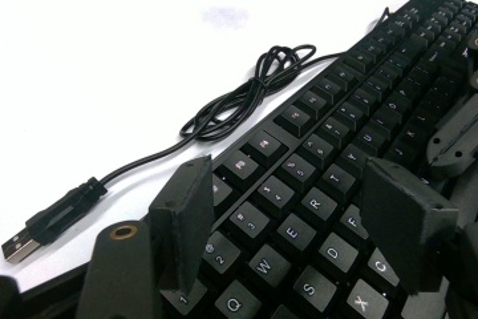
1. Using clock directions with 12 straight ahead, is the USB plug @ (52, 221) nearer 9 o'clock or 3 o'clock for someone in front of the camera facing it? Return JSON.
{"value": "3 o'clock"}
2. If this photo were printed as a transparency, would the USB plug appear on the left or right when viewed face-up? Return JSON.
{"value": "left"}
